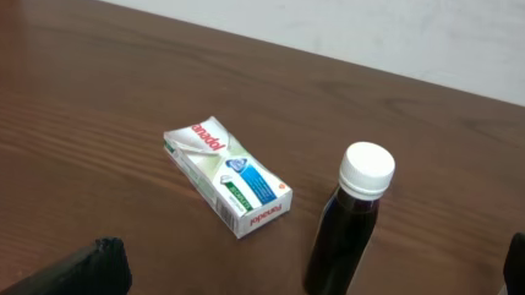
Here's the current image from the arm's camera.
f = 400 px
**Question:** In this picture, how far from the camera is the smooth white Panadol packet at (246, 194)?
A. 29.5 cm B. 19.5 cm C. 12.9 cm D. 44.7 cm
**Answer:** A

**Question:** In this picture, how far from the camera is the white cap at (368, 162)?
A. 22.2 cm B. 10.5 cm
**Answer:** A

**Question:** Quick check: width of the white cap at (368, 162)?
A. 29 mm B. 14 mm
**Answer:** A

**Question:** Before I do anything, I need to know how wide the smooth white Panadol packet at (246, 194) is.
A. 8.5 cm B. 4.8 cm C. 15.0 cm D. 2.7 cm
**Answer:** B

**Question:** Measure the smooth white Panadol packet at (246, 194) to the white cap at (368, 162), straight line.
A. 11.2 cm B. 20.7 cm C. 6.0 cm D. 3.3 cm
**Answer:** A

